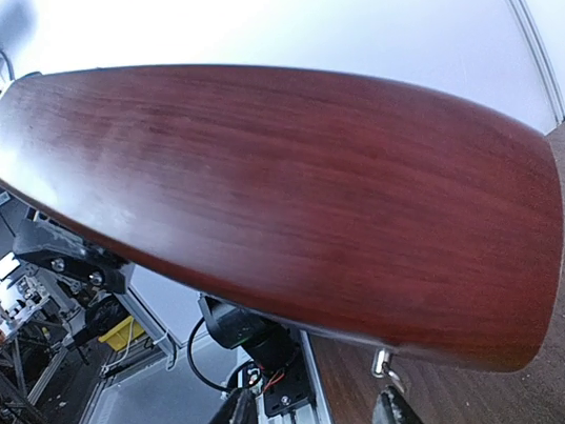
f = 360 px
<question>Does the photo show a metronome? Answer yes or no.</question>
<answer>Yes</answer>
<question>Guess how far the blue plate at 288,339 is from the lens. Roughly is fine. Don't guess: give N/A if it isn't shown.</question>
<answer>N/A</answer>
